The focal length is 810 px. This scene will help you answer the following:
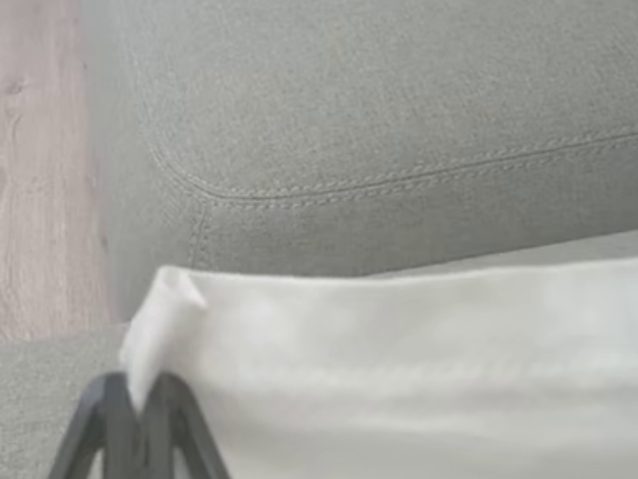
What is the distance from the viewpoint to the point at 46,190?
1066 mm

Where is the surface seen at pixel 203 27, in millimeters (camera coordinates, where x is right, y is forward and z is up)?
(-82, 580, 148)

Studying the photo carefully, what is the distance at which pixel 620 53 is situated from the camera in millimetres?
505

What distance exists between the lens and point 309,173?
45.2cm

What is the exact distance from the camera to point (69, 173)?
3.614ft

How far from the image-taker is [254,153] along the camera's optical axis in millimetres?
462

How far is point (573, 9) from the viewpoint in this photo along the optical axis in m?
0.54

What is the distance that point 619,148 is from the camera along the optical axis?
47.6 cm

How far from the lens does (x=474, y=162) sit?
1.518 ft

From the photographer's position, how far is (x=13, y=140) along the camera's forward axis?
46.84 inches
